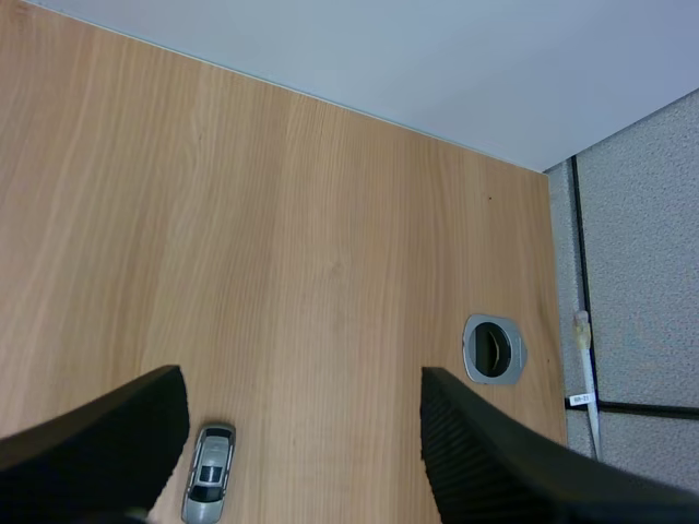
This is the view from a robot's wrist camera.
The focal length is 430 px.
Prompt: Distance of the car at 210,475 from the lens? Measure in inches. A rough figure will do. Just the number.
Response: 11

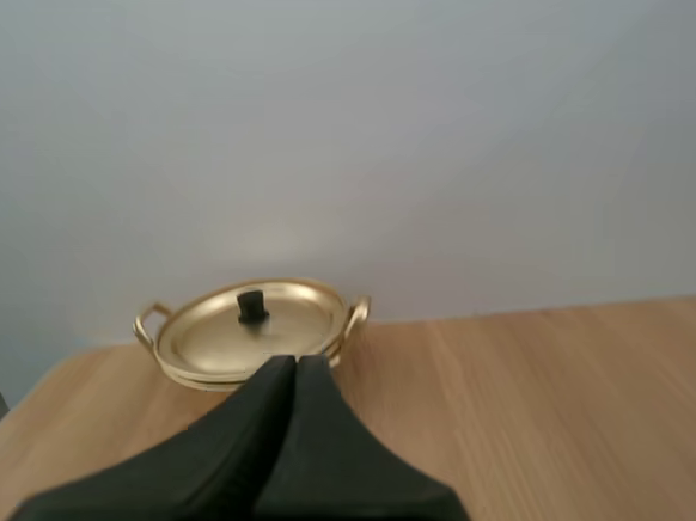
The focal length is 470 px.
Prompt: Distance of the spot at 23,423 from the lens? Measure in inches. A rough figure will do. Just the number.
Response: 18

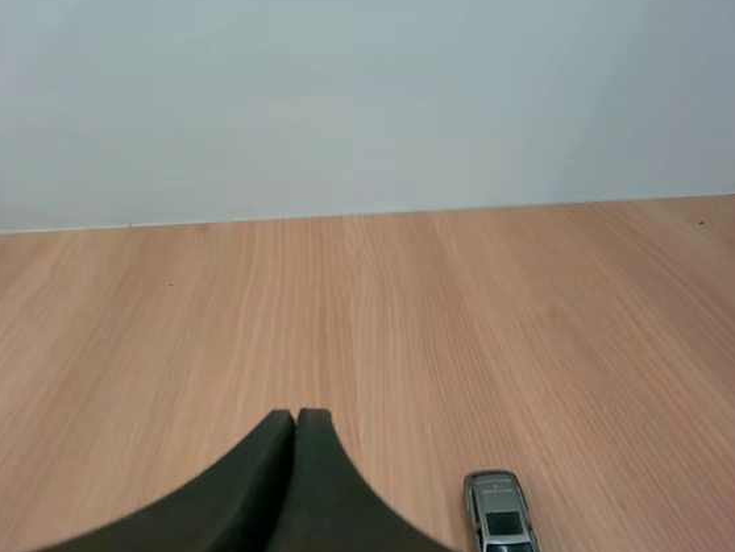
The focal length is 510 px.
Prompt: Distance of the small silver toy car at 505,543 from the lens? Measure in inches. A rough figure will do. Just the number.
Response: 8

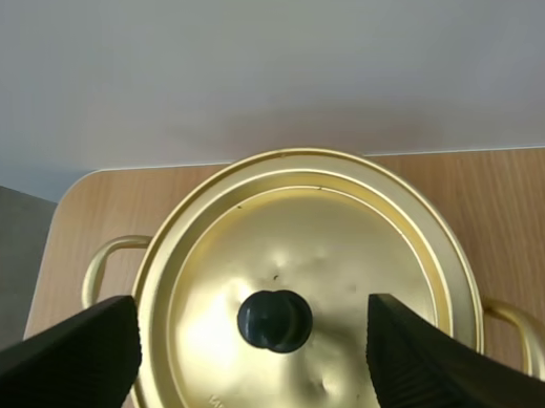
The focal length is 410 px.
Prompt: Distance of the closed pot at 459,264 from the lens? Measure in inches. A rough figure will do. Just the number.
Response: 7

